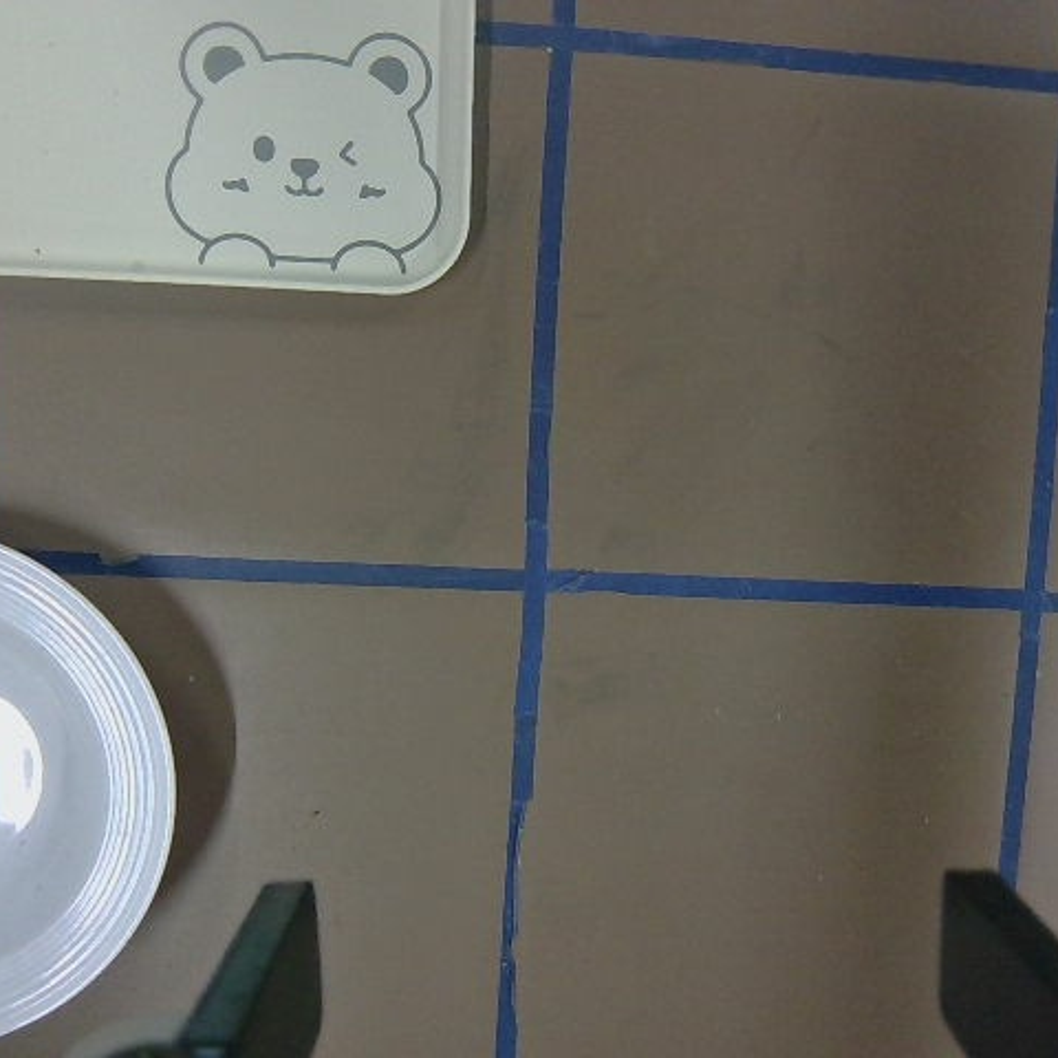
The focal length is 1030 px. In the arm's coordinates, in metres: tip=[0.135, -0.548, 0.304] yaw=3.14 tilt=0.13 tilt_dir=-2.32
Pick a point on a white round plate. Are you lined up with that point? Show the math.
White round plate: at (5, 770)
Spot straight below the gripper: (516, 647)
Error right in the image ≈ -0.223 m
Error up in the image ≈ -0.045 m
Image right, in the arm's axes = (cos(yaw), sin(yaw)) = (cos(3.14), sin(3.14)) = (-1.000, 0.002)
Image up, in the arm's axes = (-sin(yaw), cos(yaw)) = (-0.002, -1.000)
Move = error right * image right + error up * image up = -0.223 * (-1.000, 0.002) + (-0.045) * (-0.002, -1.000) = (0.223, 0.045) m
Target = tip + move = (0.135, -0.548) + (0.223, 0.045) = (0.358, -0.503) m
Length of the move = sqrt(0.223^2 + 0.045^2) = 0.227 m
Lined up (within 0.02 m)? 0.227 >= 0.02, so no
